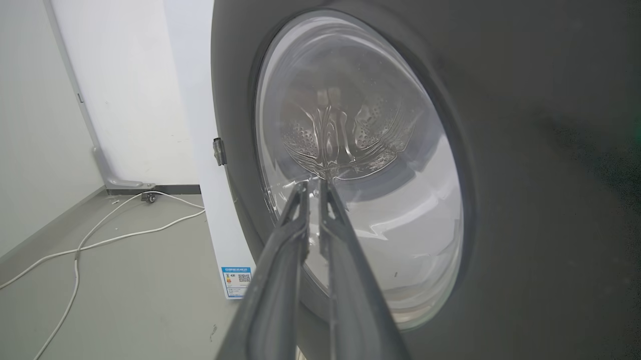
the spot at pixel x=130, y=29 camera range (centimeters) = 83
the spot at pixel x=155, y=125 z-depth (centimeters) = 100
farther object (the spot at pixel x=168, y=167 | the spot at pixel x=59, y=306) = spot at pixel x=168, y=167
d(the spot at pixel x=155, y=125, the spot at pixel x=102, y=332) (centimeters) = 75
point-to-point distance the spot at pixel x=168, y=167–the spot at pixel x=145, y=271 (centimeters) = 50
